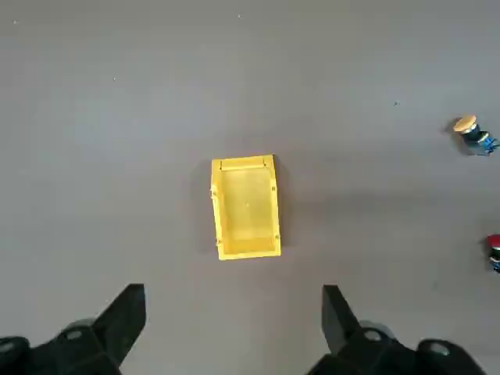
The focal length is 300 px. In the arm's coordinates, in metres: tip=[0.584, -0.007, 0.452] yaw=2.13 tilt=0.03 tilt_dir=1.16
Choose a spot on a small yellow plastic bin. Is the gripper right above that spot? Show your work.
Small yellow plastic bin: pixel (244, 181)
Where the gripper would land: (247, 183)
Gap right in the picture ~ -0.006 m
Gap up in the picture ~ 0.002 m
Picture right, in the arm's axes = (cos(yaw), sin(yaw)) = (cos(2.13), sin(2.13)) = (-0.531, 0.848)
Picture up, in the arm's axes = (-sin(yaw), cos(yaw)) = (-0.848, -0.531)
Move = gap right * picture right + gap up * picture up = -0.006 * (-0.531, 0.848) + 0.002 * (-0.848, -0.531) = (0.001, -0.006) m
New position = tip + move = (0.584, -0.007) + (0.001, -0.006) = (0.585, -0.013) m
Distance to move = sqrt(0.001**2 + (-0.006)**2) = 0.006 m
Lined up (within 0.02 m)? 0.006 < 0.02, so yes
